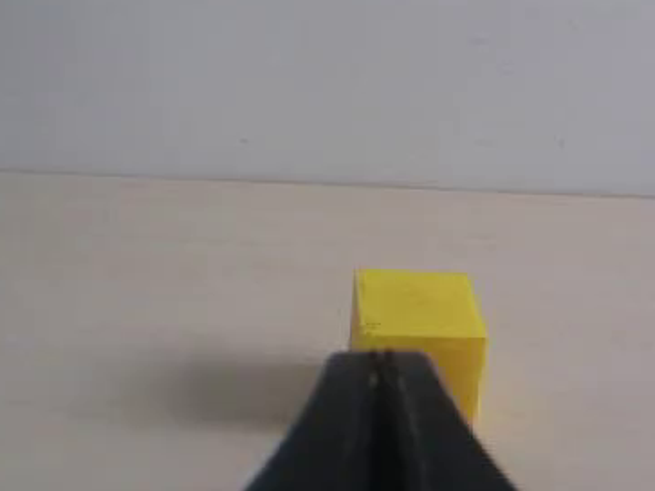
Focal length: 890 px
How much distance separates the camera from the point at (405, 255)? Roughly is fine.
approx. 604mm
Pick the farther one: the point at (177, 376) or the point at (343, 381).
the point at (177, 376)
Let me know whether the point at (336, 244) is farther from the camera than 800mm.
nope
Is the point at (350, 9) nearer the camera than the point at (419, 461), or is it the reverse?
the point at (419, 461)
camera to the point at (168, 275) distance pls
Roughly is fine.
approx. 572mm
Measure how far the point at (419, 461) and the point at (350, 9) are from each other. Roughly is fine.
approx. 567mm
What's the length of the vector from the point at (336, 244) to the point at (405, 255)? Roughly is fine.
approx. 48mm
